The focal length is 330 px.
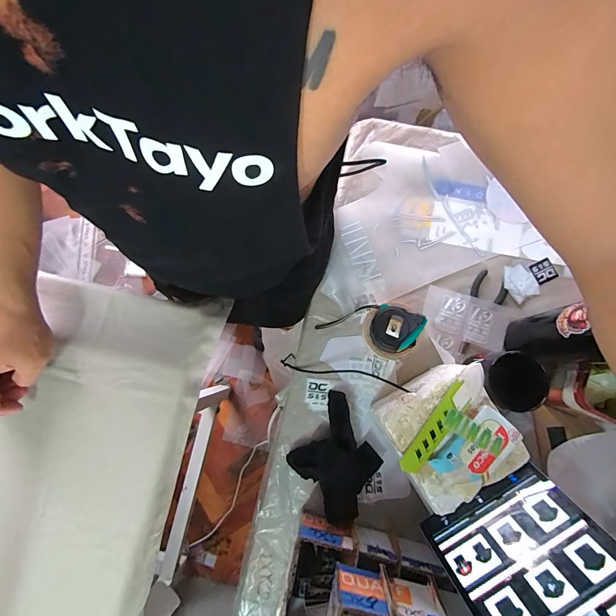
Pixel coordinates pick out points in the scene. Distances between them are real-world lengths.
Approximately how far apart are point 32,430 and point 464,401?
0.535 meters

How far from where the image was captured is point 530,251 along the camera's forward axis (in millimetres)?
569

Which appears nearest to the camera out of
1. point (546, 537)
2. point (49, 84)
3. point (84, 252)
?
point (49, 84)

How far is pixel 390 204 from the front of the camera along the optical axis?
576 millimetres

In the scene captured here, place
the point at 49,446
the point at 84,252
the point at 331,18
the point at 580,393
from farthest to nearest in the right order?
1. the point at 84,252
2. the point at 580,393
3. the point at 49,446
4. the point at 331,18

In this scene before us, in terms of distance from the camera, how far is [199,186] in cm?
21.0

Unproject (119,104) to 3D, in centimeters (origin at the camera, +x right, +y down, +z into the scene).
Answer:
(-9.5, -10.3, 16.6)

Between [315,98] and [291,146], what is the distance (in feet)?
0.095

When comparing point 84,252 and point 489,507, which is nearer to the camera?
point 489,507

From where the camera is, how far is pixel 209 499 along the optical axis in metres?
1.182

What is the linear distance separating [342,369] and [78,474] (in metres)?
0.374

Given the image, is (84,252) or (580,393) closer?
(580,393)

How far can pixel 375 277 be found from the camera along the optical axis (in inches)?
22.03

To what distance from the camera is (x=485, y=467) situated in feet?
1.285

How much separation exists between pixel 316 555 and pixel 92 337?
0.437 meters

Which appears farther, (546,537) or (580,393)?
(580,393)

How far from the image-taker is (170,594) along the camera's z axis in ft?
1.559

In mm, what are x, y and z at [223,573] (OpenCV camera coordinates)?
(-293, 920, 1133)

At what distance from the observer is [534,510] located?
1.239 ft

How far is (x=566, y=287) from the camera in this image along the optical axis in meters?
0.549

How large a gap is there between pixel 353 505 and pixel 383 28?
51.6cm

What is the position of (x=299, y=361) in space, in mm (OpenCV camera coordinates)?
(-14, 89, 540)

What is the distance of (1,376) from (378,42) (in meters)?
0.486
